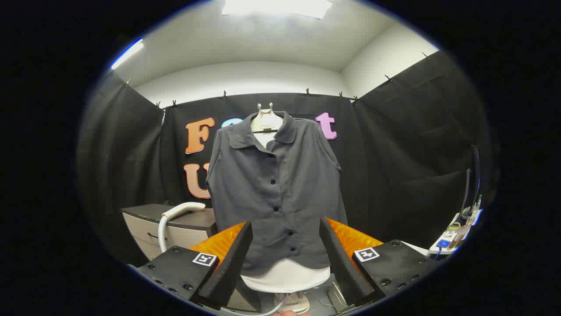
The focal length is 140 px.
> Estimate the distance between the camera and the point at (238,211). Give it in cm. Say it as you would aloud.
Forty-one centimetres
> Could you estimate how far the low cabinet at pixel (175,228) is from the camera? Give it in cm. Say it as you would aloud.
Thirty-four centimetres
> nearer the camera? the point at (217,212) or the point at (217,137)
The point at (217,212)
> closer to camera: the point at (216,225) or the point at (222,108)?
The point at (216,225)
